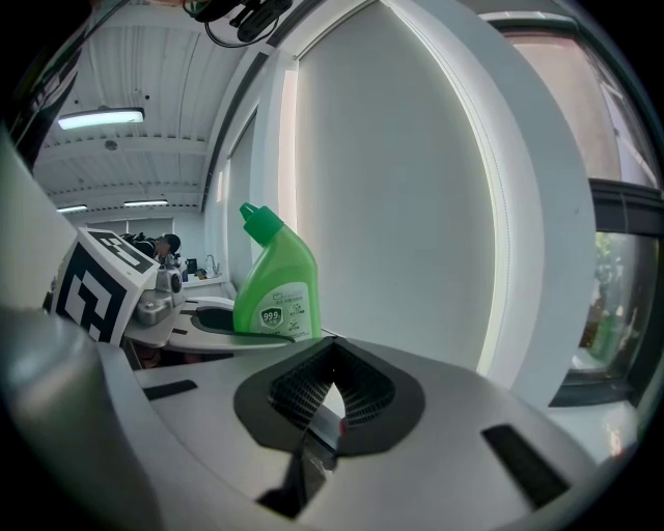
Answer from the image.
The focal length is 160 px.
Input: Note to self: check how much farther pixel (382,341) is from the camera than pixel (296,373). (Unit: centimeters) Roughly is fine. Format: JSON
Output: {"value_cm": 41}
